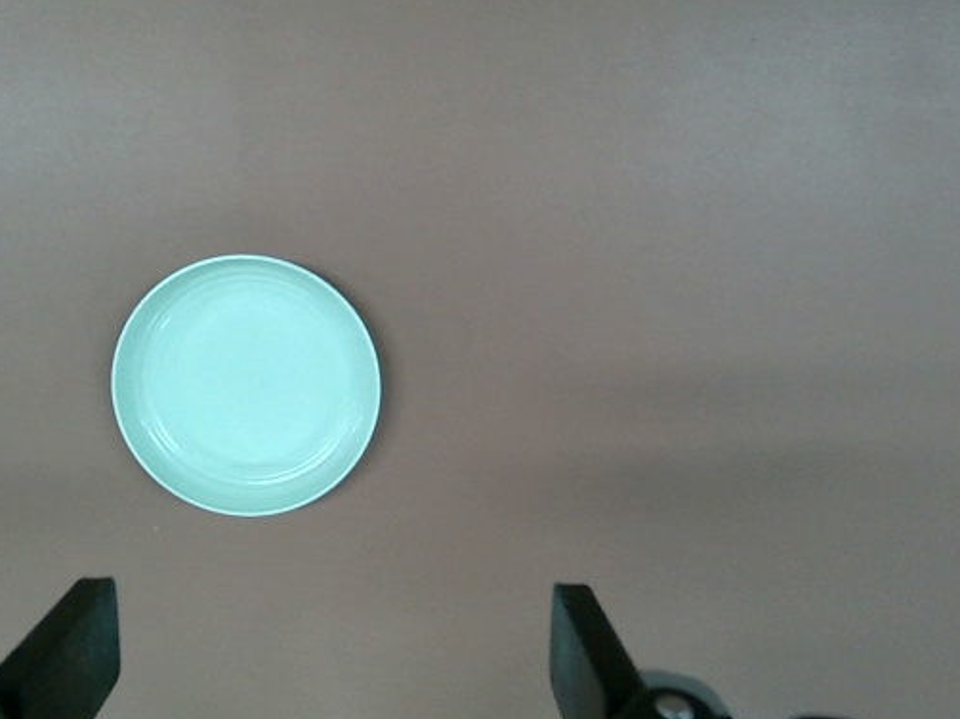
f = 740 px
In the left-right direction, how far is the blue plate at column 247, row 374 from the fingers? 9.5 cm left.
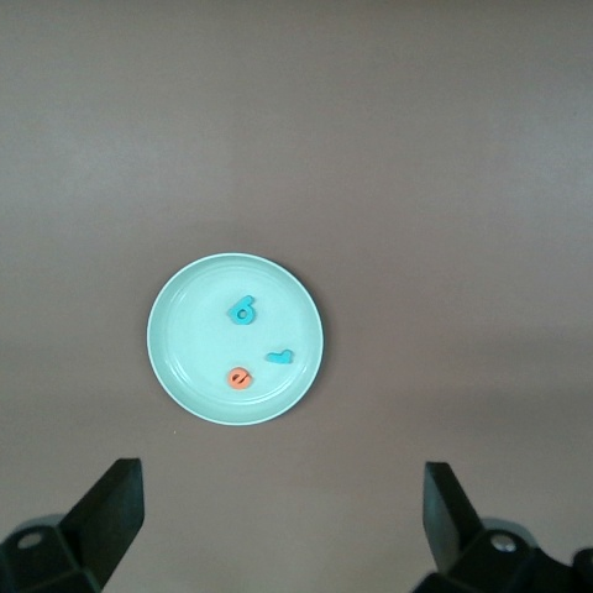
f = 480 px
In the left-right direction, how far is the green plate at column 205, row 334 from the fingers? 11.8 cm left.
